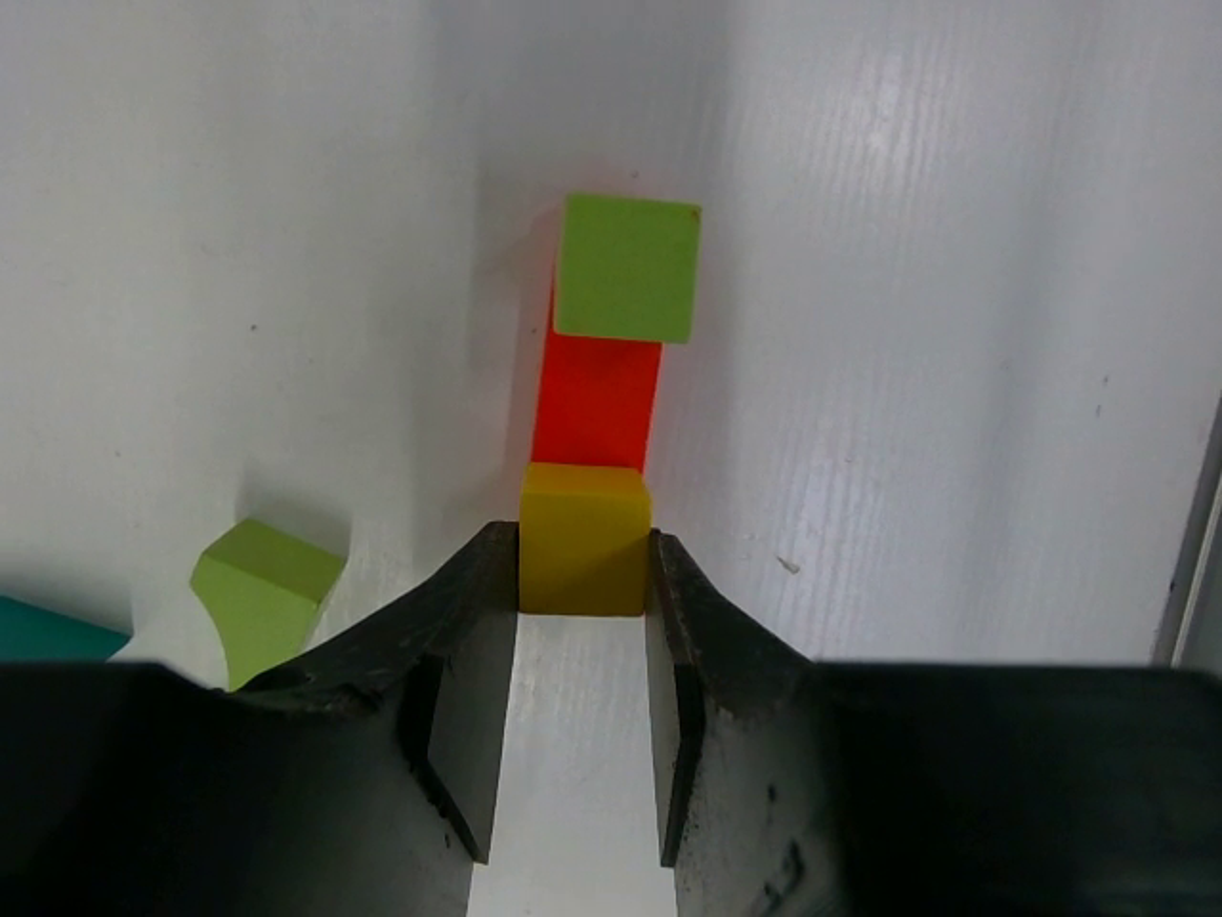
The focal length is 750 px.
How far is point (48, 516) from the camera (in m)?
0.165
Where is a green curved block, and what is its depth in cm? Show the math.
Pixel: (260, 581)
Opposite edges: (225, 658), (286, 533)
Span in pixels = √((286 − 225)² + (658 − 533)²) = 139 px
True span ≈ 3.0 cm
Depth = focal length × true span ÷ span in pixels = 750 × 3.0 ÷ 139 = 16.2 cm
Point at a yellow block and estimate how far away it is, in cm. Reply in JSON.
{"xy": [583, 543], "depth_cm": 14.0}
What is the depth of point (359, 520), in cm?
17.3
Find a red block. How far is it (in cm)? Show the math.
Pixel: (600, 381)
Opposite edges: (541, 388), (653, 401)
Span in pixels = √((653 − 541)² + (401 − 388)²) = 113 px
True span ≈ 2.4 cm
Depth = focal length × true span ÷ span in pixels = 750 × 2.4 ÷ 113 = 15.9 cm
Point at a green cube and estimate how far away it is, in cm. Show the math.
Pixel: (625, 266)
Opposite edges: (620, 337), (632, 198)
Span in pixels = √((632 − 620)² + (337 − 198)²) = 140 px
True span ≈ 2.4 cm
Depth = focal length × true span ÷ span in pixels = 750 × 2.4 ÷ 140 = 12.9 cm
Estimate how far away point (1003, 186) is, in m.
0.174
